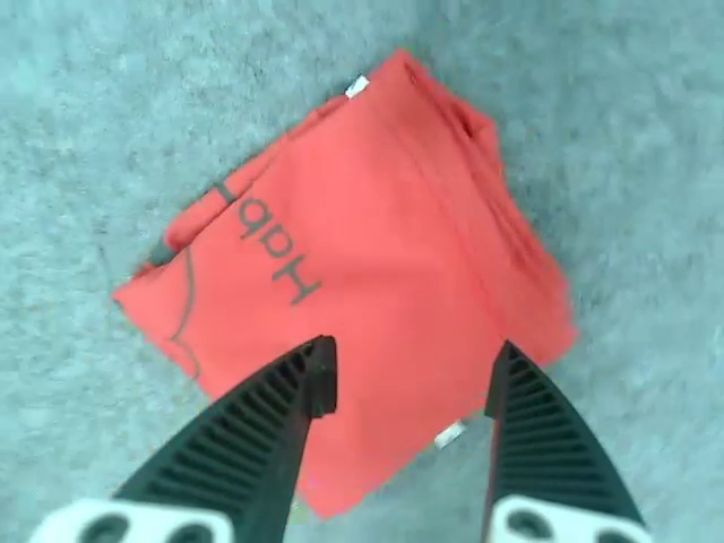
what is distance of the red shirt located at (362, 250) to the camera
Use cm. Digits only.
22.2
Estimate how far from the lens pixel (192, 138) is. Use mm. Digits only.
228
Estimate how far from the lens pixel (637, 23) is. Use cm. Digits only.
20.7
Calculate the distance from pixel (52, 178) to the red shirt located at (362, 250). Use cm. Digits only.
14.7
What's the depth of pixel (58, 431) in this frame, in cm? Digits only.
26.4
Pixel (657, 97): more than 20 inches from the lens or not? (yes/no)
no
